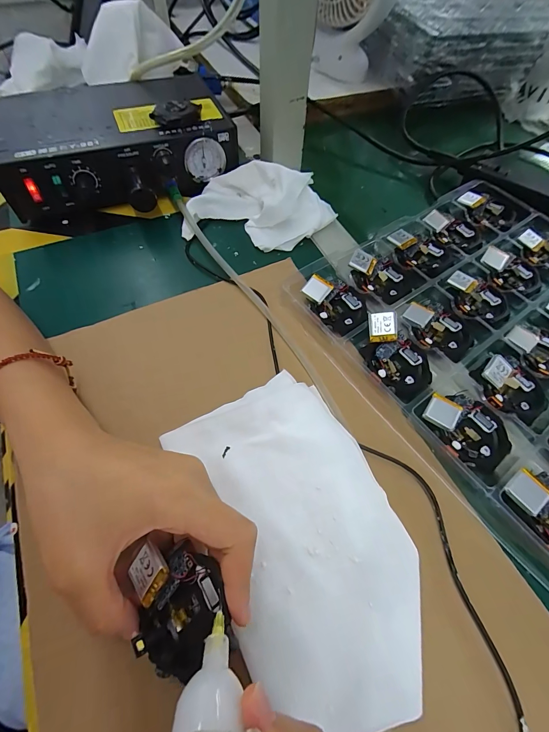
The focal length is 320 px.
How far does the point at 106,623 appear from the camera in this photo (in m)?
0.15

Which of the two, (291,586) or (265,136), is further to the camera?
(265,136)

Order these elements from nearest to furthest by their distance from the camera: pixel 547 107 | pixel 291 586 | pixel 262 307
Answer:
pixel 291 586, pixel 262 307, pixel 547 107

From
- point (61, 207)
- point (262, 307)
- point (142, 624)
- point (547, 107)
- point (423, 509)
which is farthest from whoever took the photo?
point (547, 107)

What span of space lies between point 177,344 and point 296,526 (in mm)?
194

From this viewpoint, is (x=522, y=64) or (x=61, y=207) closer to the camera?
(x=61, y=207)

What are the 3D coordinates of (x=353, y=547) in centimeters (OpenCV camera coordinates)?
(4.7, 10.9, 19.4)

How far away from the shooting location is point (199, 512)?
0.494ft

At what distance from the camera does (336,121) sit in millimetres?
507

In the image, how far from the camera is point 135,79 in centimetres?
38.1

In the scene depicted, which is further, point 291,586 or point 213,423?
point 213,423

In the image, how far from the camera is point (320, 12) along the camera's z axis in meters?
0.49

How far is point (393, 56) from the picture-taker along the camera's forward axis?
1.617ft

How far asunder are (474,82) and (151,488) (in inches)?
27.49

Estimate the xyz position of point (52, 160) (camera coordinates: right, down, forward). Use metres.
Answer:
(-0.204, -0.189, 0.298)

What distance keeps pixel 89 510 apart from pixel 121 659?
93 mm

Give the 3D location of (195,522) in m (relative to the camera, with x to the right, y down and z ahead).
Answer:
(-0.036, 0.072, 0.150)

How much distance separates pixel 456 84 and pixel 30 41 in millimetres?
605

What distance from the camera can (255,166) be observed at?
355 mm

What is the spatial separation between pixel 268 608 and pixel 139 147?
39.3cm

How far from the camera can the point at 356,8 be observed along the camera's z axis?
1.611 ft

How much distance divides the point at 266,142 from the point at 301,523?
39.8cm

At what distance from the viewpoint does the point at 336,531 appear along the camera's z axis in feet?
0.65
